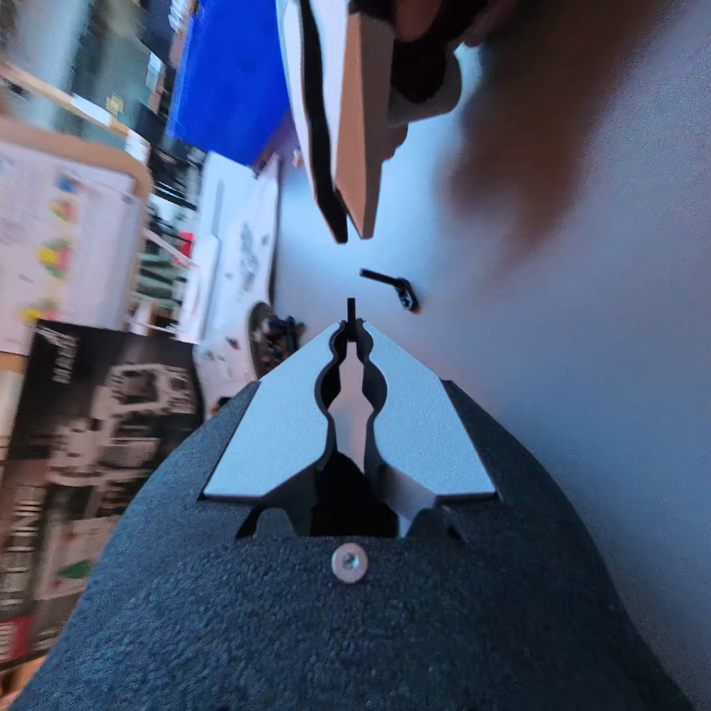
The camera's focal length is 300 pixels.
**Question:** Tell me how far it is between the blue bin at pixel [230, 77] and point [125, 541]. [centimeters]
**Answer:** 44.1 cm.

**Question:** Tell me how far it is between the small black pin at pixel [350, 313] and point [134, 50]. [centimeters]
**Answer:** 756.6 cm.

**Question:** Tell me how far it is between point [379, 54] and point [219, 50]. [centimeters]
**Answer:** 32.7 cm.

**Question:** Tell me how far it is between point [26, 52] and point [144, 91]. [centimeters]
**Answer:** 139.2 cm.

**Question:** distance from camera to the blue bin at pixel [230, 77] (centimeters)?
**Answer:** 32.5 cm.

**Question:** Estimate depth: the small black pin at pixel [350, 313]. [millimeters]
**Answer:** 144 mm.

